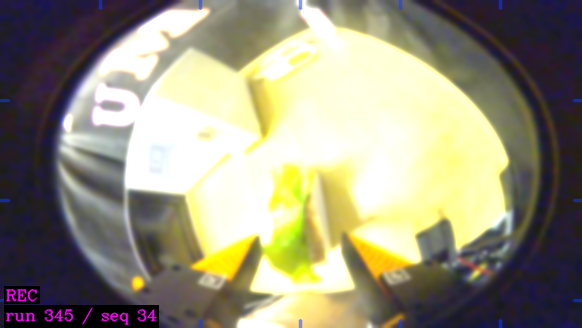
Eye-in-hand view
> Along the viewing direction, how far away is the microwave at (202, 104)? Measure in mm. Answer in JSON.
{"result_mm": 205}
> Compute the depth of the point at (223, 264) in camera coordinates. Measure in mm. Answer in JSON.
{"result_mm": 82}
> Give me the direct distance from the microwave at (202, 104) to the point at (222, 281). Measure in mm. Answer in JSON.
{"result_mm": 251}
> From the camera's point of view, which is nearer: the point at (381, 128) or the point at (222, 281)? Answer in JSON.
{"result": "point at (222, 281)"}
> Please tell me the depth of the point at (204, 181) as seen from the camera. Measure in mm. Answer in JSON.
{"result_mm": 453}
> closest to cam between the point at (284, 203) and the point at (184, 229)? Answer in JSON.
{"result": "point at (284, 203)"}
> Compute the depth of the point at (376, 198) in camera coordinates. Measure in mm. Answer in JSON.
{"result_mm": 199}
